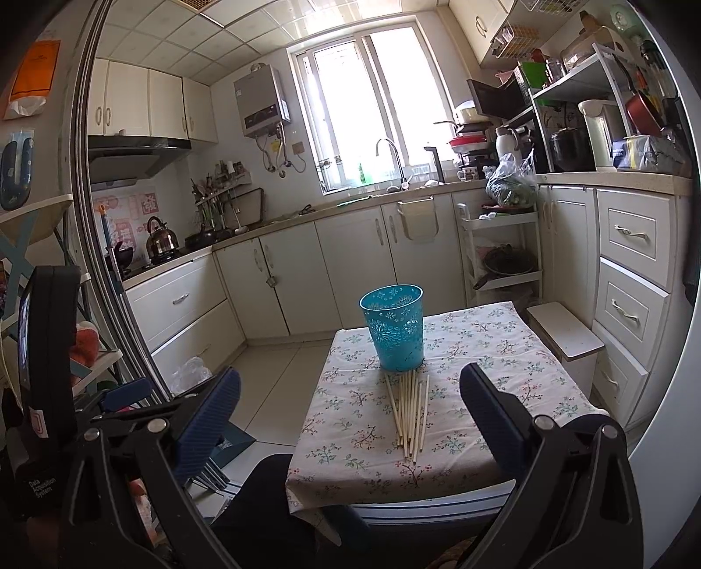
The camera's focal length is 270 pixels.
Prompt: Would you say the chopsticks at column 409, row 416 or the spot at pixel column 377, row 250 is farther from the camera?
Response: The spot at pixel column 377, row 250.

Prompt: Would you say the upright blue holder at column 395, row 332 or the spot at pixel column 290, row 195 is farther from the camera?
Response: The spot at pixel column 290, row 195.

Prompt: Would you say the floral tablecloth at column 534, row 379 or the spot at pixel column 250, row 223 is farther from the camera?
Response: The spot at pixel column 250, row 223.

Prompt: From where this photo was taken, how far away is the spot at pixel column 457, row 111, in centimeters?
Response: ~131.4cm.

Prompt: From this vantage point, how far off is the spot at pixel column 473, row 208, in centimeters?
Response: ~120.2cm.

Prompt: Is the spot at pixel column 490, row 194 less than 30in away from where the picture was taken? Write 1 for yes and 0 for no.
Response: 0

